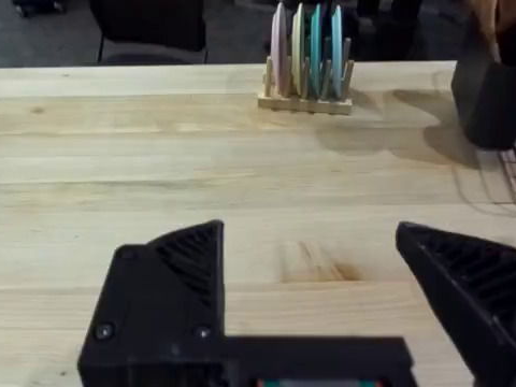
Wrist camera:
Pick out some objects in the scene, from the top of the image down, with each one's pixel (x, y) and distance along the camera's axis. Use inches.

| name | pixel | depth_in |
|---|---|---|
| black chair | [172, 24] | 60.8 |
| colored plate | [298, 29] | 18.6 |
| colored plate | [337, 31] | 18.5 |
| colored plate | [278, 43] | 19.0 |
| colored plate | [315, 52] | 18.8 |

